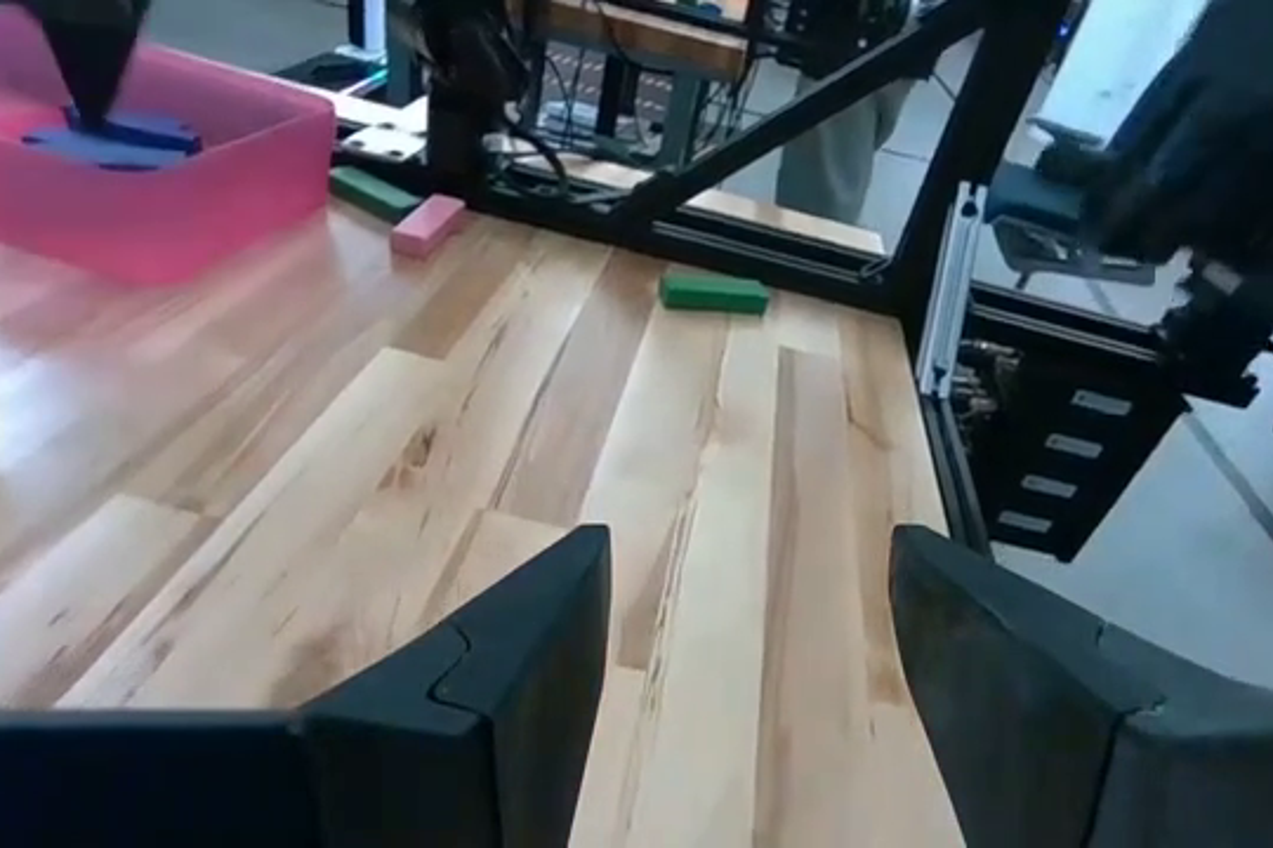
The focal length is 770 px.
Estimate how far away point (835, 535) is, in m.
0.38
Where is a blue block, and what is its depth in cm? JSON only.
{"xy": [147, 130], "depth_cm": 51.2}
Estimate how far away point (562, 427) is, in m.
0.40
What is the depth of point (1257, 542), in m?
2.01
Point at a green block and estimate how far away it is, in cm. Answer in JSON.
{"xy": [708, 293], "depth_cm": 52.9}
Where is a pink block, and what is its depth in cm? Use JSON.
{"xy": [434, 222], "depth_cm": 52.2}
